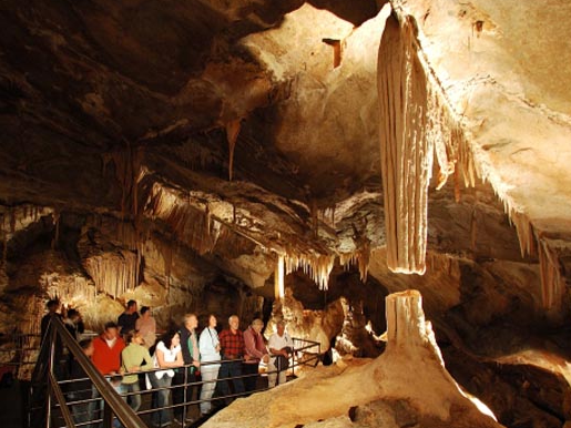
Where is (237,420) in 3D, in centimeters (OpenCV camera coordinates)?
(-53, 224, 466)

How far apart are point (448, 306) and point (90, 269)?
9.27 metres

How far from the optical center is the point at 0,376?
6096mm

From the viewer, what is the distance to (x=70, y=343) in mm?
2438

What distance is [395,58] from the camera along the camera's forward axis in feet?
13.4

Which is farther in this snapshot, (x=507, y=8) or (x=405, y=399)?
(x=405, y=399)

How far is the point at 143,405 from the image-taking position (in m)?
6.30

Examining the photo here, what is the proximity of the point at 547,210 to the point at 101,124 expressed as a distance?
620cm

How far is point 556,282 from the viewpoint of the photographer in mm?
8018

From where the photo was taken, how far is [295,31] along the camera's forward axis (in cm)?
494

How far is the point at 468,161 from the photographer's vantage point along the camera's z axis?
5512 mm

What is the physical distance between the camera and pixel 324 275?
10666mm

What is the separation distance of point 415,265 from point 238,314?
10.4m

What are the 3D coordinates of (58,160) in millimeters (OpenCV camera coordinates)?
(-3725, -885, 6754)

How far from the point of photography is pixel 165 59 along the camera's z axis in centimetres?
504

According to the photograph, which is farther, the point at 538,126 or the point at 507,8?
the point at 538,126

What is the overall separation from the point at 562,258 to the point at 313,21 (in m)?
5.63

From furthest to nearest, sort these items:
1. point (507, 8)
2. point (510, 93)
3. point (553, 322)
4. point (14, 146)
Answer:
point (553, 322), point (14, 146), point (510, 93), point (507, 8)

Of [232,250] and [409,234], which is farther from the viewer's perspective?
[232,250]

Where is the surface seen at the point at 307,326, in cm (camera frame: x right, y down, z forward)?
(63, 347, 1357)

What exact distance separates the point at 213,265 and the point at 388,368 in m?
9.71

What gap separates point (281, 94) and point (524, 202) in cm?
356

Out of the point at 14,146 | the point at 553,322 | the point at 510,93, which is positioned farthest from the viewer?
the point at 553,322
